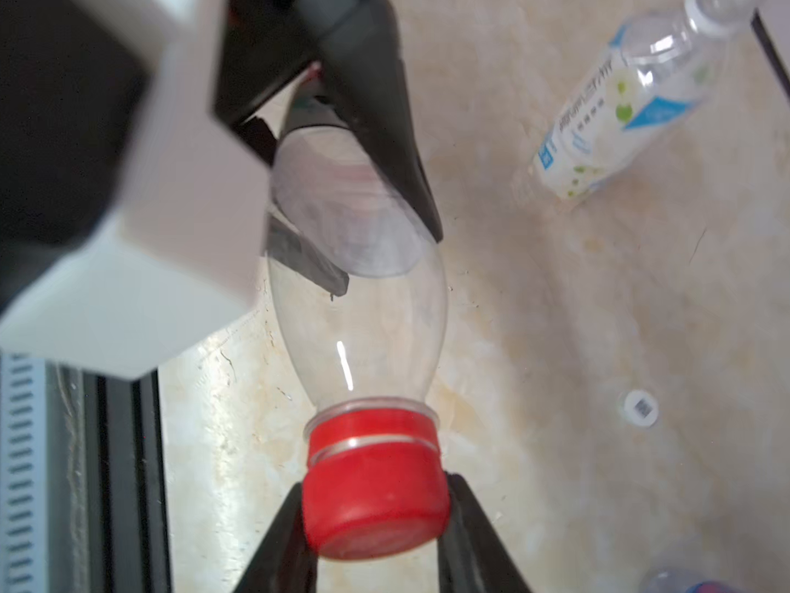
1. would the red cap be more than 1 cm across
yes
